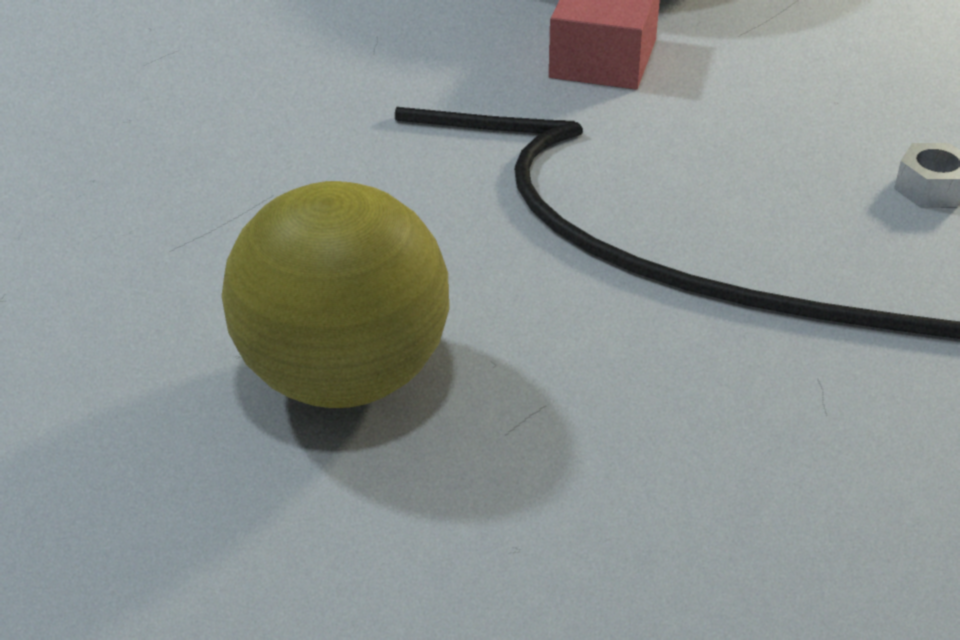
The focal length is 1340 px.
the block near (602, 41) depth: 0.588 m.
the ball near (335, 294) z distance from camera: 0.397 m.
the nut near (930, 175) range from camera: 0.522 m.
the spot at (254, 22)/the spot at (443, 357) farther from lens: The spot at (254, 22).
